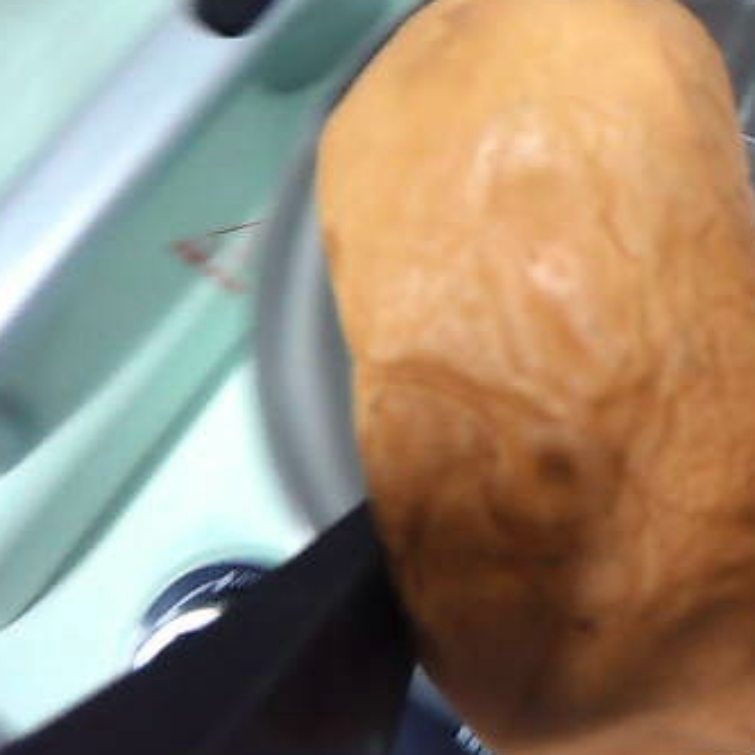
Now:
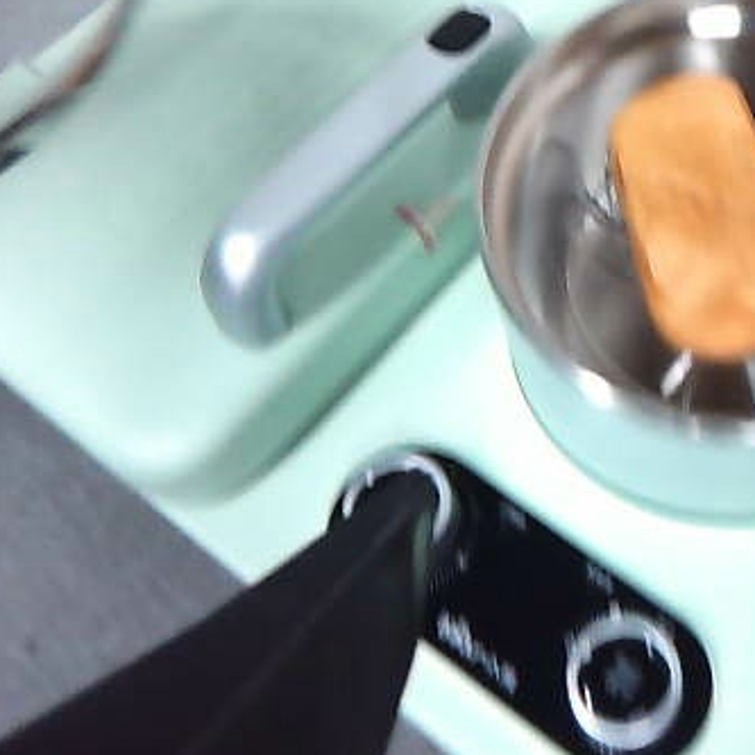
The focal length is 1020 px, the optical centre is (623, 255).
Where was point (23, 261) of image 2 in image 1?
out of view
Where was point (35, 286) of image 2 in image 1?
out of view
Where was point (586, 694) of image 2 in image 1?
out of view
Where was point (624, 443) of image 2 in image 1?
hidden
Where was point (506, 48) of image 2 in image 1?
[320, 10]
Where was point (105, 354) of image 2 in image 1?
out of view
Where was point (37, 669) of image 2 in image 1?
out of view
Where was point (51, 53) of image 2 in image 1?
out of view
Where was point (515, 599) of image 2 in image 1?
out of view
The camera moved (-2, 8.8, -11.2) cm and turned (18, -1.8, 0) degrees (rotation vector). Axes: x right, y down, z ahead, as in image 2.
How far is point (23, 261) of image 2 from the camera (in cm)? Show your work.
Same point in image 1: out of view, so can't triangulate
Depth ≈ 33.9 cm
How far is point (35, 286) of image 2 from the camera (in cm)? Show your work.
Same point in image 1: out of view, so can't triangulate
Depth ≈ 33.5 cm
